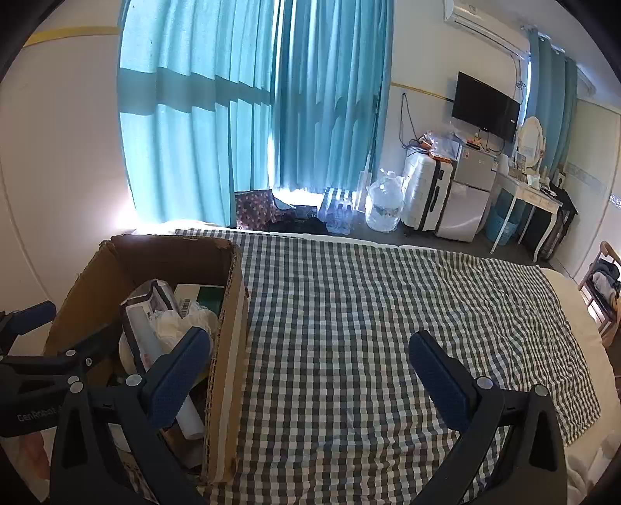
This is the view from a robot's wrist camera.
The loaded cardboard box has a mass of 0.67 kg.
Depth of the surface at (212, 426) from the viewer? A rough figure will do. It's 14 centimetres away.
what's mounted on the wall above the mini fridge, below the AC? A flat-screen TV
From where this photo was taken, how far away is the green-checked cloth at pixel (369, 330)? A rough figure will do. Roughly 36 centimetres from the viewpoint.
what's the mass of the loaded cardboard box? The loaded cardboard box has a mass of 0.67 kg.
Between the surface at (340, 241) and the white suitcase at pixel (425, 194), which is further from where the shot was taken? The white suitcase at pixel (425, 194) is farther.
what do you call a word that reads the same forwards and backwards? A word that reads the same both ways is called a palindrome.
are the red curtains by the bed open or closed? They're blue-teal, not red, and closed
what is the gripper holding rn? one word Nothing
